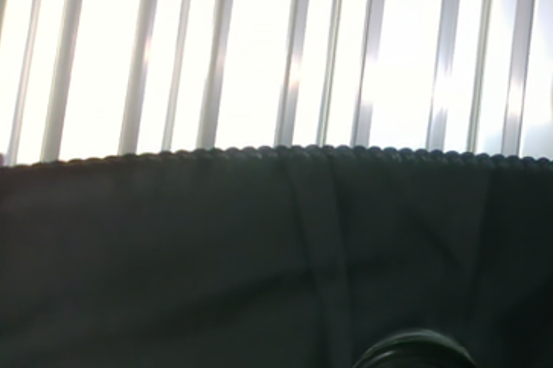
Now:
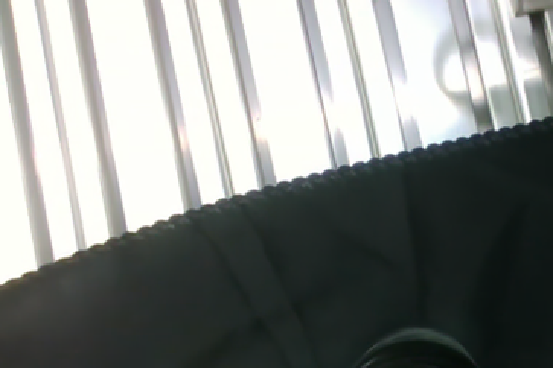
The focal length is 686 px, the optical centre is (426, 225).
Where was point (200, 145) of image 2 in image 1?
[308, 86]
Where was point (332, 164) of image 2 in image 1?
[426, 144]
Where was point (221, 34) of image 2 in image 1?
out of view
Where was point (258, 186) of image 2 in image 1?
[350, 143]
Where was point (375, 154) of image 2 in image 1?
[471, 147]
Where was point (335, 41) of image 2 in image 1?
[468, 27]
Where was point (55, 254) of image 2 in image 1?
[139, 147]
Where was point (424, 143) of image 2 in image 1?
[521, 153]
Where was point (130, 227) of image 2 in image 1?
[218, 144]
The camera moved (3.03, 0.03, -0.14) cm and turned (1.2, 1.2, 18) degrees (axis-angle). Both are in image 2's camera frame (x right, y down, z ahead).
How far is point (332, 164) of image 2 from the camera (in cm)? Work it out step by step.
Same point in image 1: (426, 144)
Lens distortion: small
With the camera's turn undone = (426, 144) rotated by (-1.2, -1.2, -18) degrees = (389, 164)
Parallax in x = 389 - 332 = 57 px
Pixels from centre = 389 - 426 = -37 px
Depth = (focal length · move right - pixels from centre · move ahead) / parallax = (686 · 3.03 - (-37) · (-0.14)) / 57 = (2078.58 - 5.18) / 57 = 2073.4 / 57 = 36.4 cm
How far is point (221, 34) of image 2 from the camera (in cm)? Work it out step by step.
Same point in image 1: out of view, so can't triangulate
Depth by eye ≈ 36.7 cm
